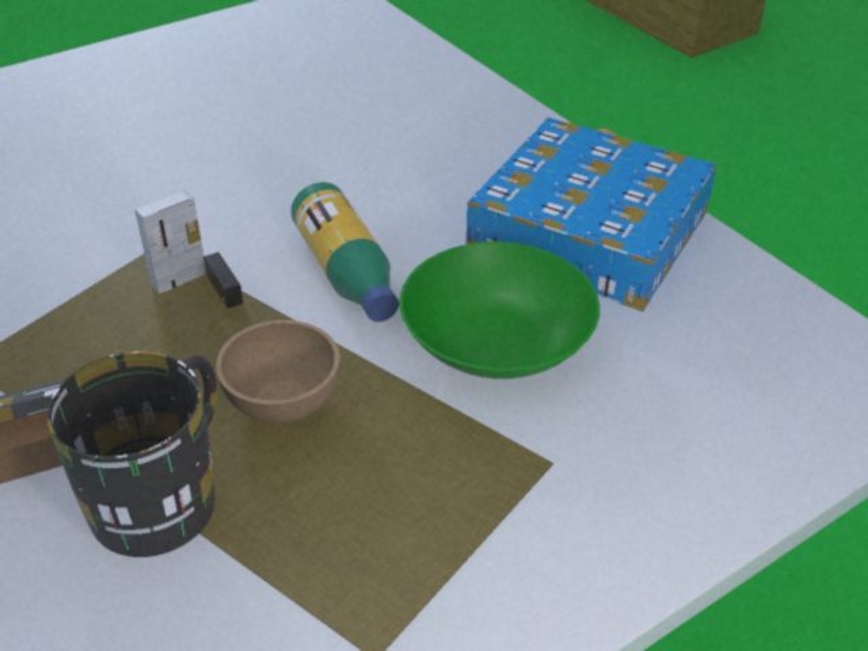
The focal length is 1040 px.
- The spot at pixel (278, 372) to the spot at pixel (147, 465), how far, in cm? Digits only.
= 21
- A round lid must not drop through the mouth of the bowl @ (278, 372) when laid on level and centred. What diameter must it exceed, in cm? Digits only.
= 9
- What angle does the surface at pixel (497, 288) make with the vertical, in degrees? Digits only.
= 52
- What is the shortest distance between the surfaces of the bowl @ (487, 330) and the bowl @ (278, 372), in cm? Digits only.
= 6
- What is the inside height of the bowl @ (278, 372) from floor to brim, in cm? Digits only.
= 4
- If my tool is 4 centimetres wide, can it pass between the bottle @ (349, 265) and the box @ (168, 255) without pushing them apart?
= Yes.
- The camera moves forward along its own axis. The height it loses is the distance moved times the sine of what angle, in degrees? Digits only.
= 41
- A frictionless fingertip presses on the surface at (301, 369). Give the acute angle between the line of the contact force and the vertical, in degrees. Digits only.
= 46
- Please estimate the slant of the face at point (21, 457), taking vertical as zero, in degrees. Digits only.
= 0
